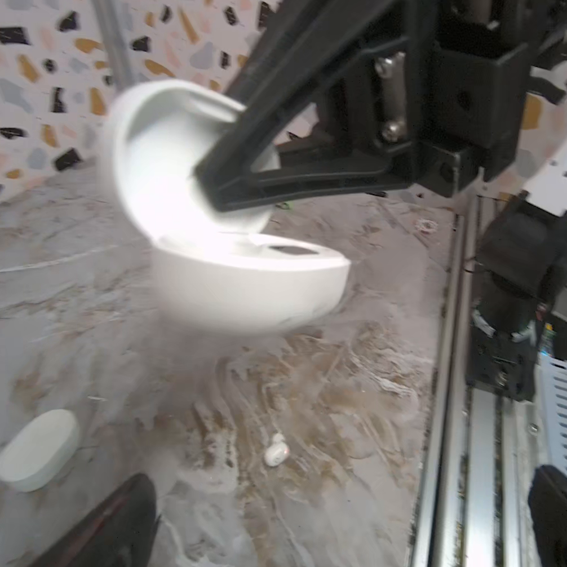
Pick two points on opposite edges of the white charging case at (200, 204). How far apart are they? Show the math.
Real size ~ 6.5 cm
Edge pixels: (123, 92), (286, 330)
Size in pixels = sqrt((286 - 123)**2 + (330 - 92)**2) = 288 px
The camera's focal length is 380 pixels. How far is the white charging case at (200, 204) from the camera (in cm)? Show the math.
Distance = focal length * real size / size in pixels = 380 * 6.5 / 288 = 8.6 cm
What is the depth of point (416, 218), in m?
0.650
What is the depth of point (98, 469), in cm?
31.9
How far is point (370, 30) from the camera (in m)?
0.112
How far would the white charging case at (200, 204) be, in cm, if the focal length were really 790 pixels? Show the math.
Distance = focal length * real size / size in pixels = 790 * 6.5 / 288 = 17.8 cm
